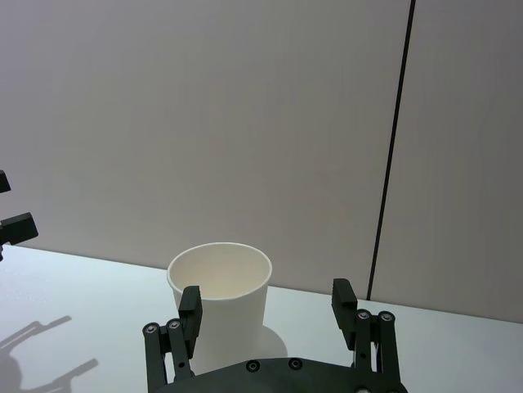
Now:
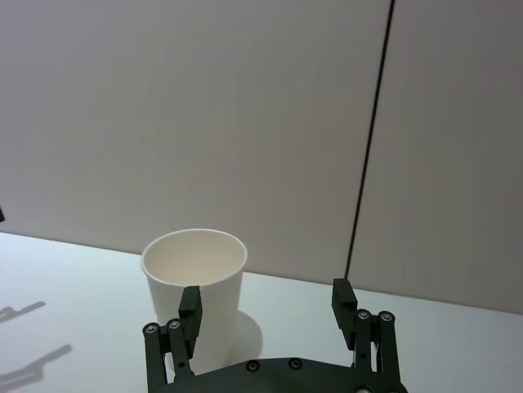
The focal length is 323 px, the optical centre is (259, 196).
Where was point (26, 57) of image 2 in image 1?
[57, 80]
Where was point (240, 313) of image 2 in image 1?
[265, 328]
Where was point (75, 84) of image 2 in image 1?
[102, 104]
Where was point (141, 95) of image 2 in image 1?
[165, 112]
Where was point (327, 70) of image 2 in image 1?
[348, 80]
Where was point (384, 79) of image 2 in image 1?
[407, 88]
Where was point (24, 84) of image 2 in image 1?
[55, 106]
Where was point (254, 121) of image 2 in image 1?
[276, 134]
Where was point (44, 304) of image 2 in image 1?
[70, 318]
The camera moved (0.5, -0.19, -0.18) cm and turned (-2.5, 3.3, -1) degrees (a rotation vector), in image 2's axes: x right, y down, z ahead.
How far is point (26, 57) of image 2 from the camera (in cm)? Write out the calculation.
Match in image 1: (57, 80)
Lens distortion: small
Corrected for the turn = (57, 80) rotated by (2.5, -3.3, 1) degrees = (29, 55)
Parallax in x = 29 - 26 = 3 px, too small to triangulate
Estimated depth ≈ 39.0 cm
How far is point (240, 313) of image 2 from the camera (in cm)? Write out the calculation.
Match in image 1: (265, 328)
Lens distortion: small
Corrected for the turn = (265, 328) rotated by (2.5, -3.3, 1) degrees = (244, 312)
Parallax in x = 244 - 240 = 4 px, too small to triangulate
Estimated depth ≈ 37.7 cm
